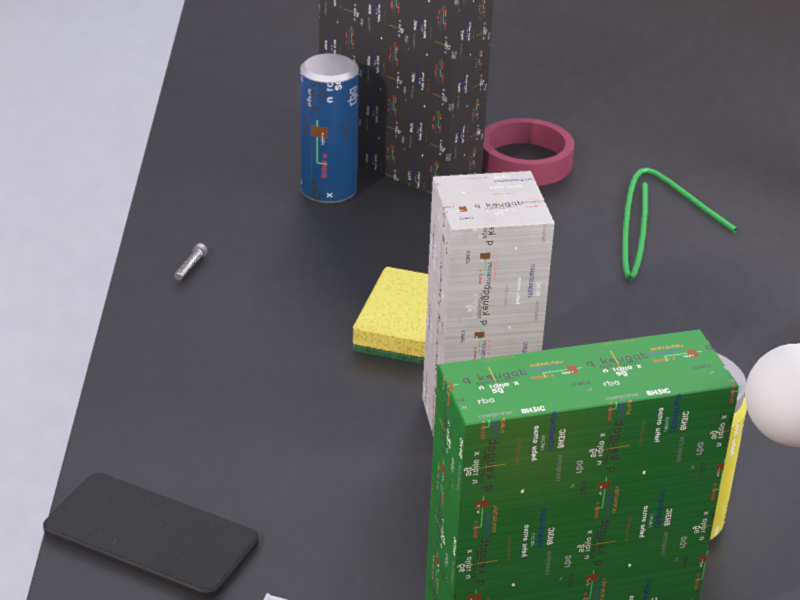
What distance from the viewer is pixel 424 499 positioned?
1159 millimetres

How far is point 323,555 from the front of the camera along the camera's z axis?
43.64 inches

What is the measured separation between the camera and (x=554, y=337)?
1330mm

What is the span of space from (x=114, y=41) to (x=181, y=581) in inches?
101.49

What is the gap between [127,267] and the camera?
1.397 metres

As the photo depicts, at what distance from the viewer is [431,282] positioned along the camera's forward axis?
1177mm

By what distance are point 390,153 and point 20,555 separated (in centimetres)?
96.2

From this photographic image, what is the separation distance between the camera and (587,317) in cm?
135.5

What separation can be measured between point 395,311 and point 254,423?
162 mm

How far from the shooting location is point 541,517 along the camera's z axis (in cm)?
95.8

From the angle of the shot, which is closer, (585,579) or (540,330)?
(585,579)

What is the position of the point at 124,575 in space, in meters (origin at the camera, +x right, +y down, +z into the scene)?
(-0.189, 0.189, 1.087)

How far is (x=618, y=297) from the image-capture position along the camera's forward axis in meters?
1.381

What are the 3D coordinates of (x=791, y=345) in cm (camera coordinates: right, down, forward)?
(22.9, 2.7, 92.7)

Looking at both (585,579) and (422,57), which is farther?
(422,57)

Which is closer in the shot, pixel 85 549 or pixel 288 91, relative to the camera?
pixel 85 549

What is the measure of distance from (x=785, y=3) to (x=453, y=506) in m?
1.152
